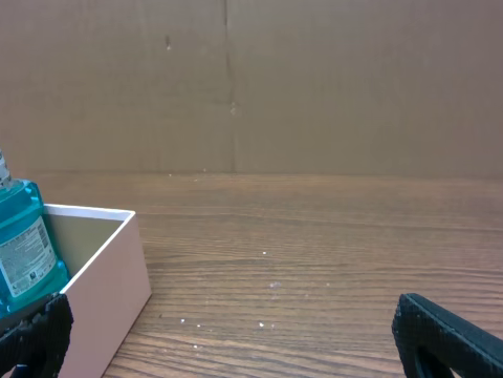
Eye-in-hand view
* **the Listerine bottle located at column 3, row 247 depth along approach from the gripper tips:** 172 millimeters.
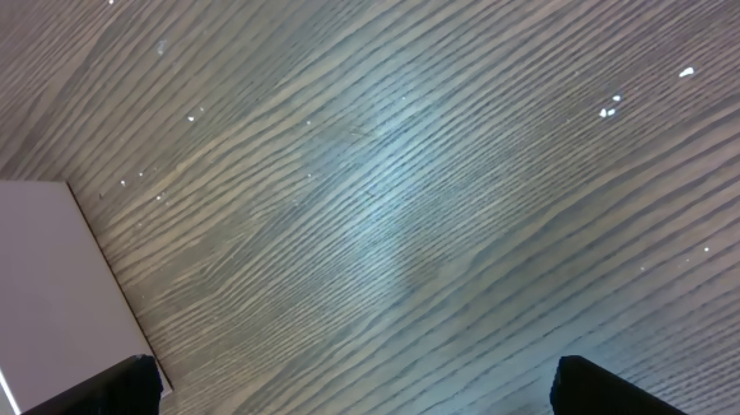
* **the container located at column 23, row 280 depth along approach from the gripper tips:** 144 millimeters.
